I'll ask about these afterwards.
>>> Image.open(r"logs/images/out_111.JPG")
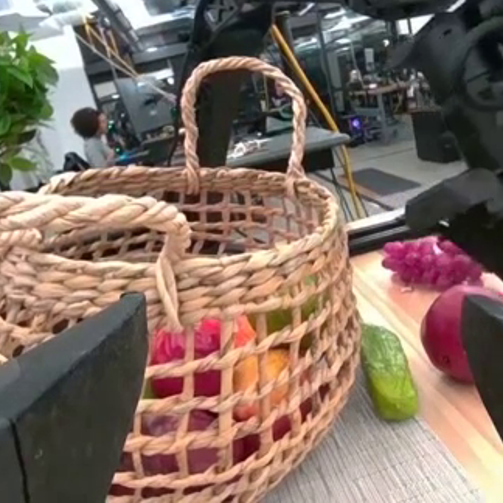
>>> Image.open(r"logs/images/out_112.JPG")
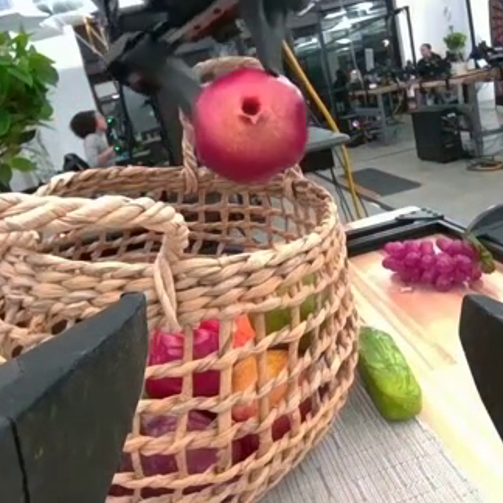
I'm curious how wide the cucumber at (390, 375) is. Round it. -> 4 centimeters.
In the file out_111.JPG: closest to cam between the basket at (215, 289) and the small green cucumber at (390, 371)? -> The basket.
